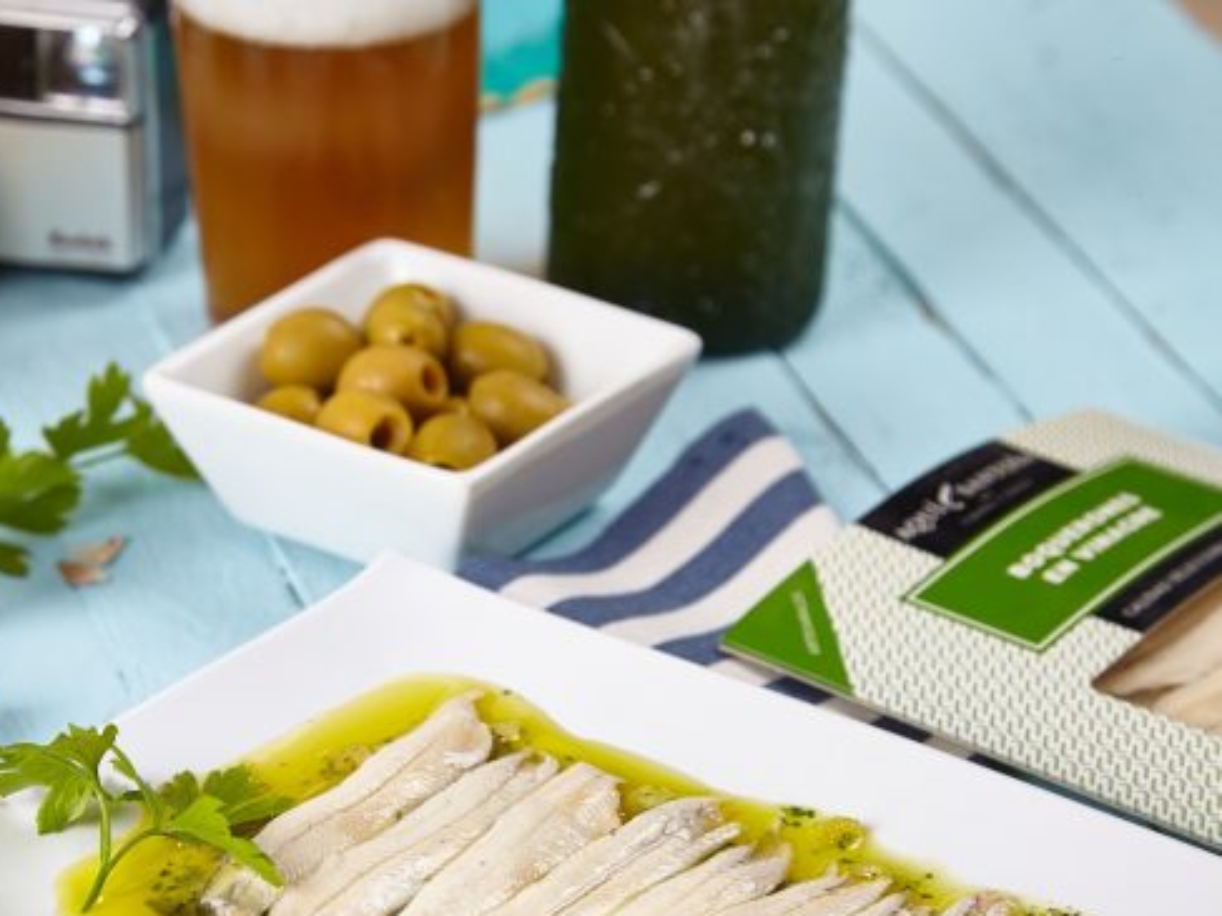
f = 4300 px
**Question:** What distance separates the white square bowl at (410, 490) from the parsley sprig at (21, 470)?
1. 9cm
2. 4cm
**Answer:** 1. 9cm

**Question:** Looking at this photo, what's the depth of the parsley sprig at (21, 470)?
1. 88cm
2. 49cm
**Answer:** 1. 88cm

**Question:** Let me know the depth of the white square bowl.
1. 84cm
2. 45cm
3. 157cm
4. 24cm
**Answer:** 1. 84cm

